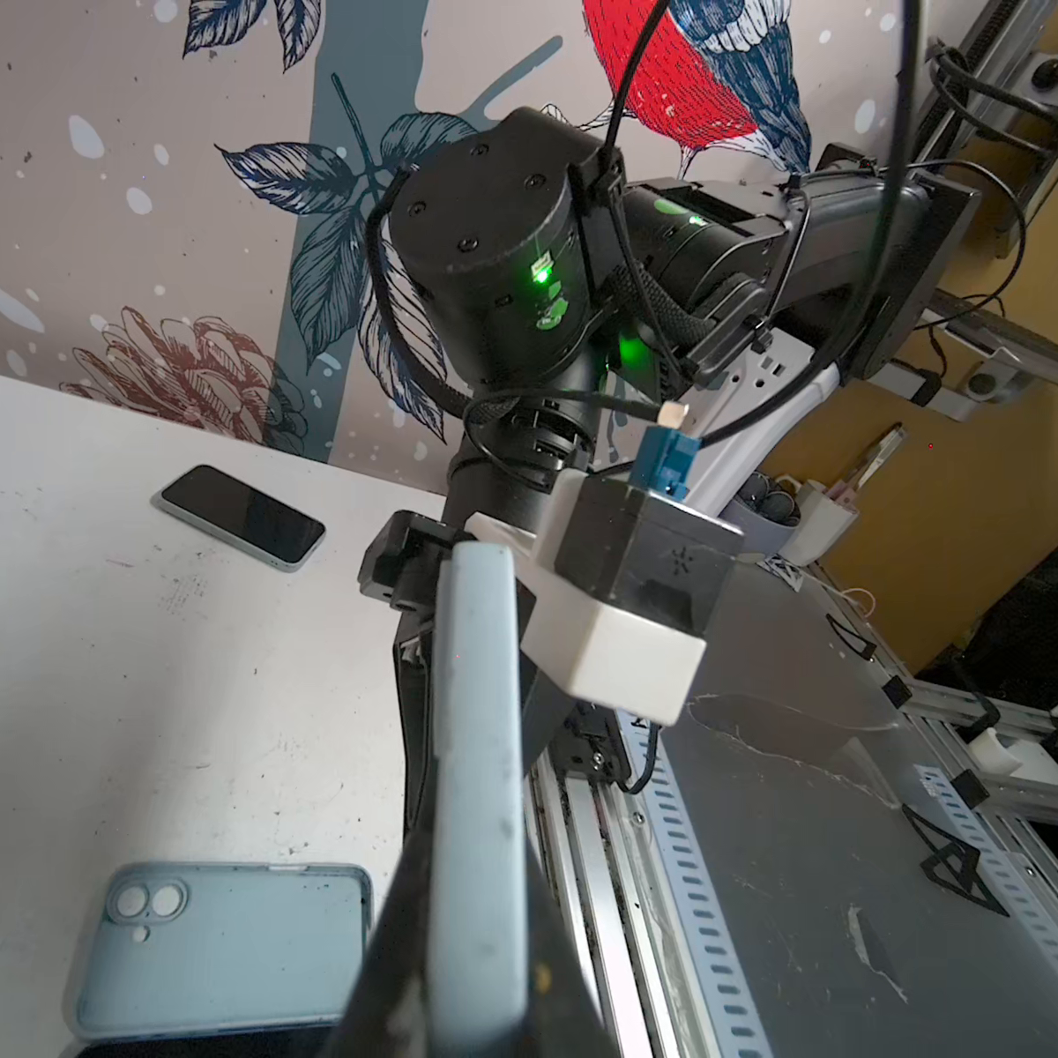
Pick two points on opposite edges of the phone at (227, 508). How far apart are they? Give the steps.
True size ≈ 14.9 cm
Edges: (174, 482), (312, 551)
Size in the image = √((312 - 174)² + (551 - 482)²) = 154 px
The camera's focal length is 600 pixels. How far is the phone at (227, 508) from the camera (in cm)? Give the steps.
Distance from the camera = focal length · true size / size in the image = 600 · 14.9 / 154 = 58.1 cm
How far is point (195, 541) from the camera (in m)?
0.548
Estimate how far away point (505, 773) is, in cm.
7.2
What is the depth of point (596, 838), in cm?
46.2
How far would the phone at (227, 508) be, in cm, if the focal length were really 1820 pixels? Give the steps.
Distance from the camera = focal length · true size / size in the image = 1820 · 14.9 / 154 = 176.1 cm
